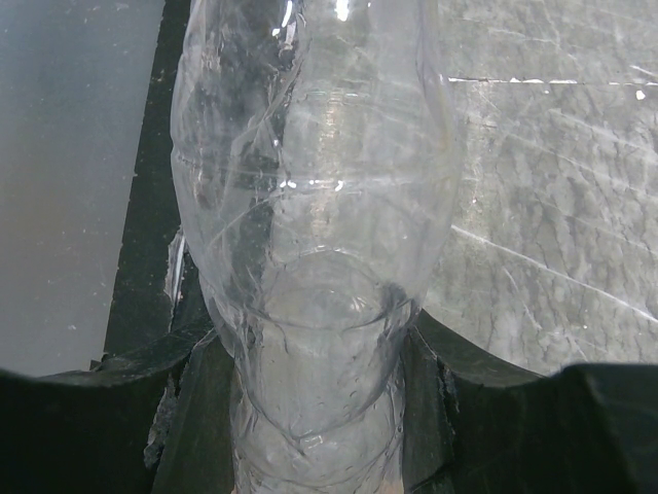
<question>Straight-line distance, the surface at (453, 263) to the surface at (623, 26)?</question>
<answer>roughly 21.2 centimeters</answer>
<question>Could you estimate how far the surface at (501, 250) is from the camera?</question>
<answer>roughly 27.7 centimeters</answer>
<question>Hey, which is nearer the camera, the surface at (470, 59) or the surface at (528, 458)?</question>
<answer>the surface at (528, 458)</answer>
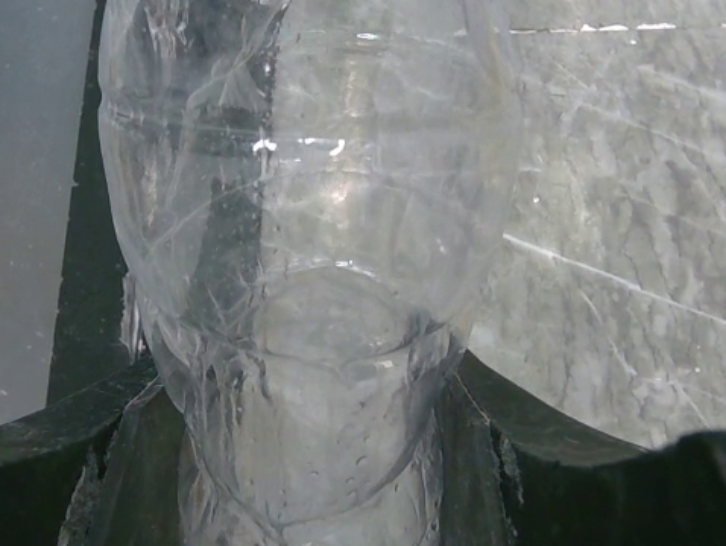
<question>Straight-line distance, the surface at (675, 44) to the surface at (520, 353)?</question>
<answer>roughly 17.6 centimeters</answer>
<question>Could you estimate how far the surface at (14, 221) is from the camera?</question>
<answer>roughly 35.1 centimeters</answer>
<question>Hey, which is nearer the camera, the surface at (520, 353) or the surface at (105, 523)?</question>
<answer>the surface at (105, 523)</answer>
